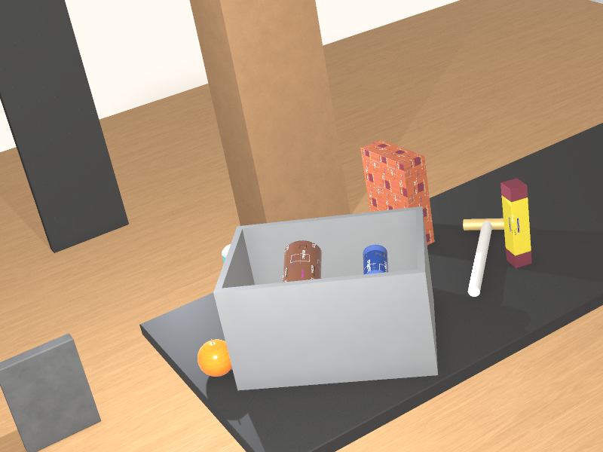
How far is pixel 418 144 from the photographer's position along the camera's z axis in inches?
184.52

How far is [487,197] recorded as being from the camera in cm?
224.2

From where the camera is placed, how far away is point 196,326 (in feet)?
6.32

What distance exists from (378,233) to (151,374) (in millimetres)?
1647

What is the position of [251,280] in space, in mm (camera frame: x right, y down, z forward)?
(-104, 114, 1845)

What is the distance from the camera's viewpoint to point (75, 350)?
286.0cm

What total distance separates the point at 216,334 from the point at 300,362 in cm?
29.5

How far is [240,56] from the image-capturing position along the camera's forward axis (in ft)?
11.58

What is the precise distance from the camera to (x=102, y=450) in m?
2.85

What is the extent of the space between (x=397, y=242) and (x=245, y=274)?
31.4 centimetres

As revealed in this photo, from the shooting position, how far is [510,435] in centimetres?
259.2

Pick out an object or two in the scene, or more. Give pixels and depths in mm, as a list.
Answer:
- hammer (481, 248): 1966 mm

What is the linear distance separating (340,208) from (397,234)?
223.2 cm

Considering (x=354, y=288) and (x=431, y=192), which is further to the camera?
(x=431, y=192)

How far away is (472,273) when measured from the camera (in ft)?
6.19

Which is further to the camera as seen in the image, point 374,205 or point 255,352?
point 374,205

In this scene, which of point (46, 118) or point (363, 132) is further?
point (363, 132)

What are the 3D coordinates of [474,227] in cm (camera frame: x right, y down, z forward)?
(40.7, 0.3, 208.7)
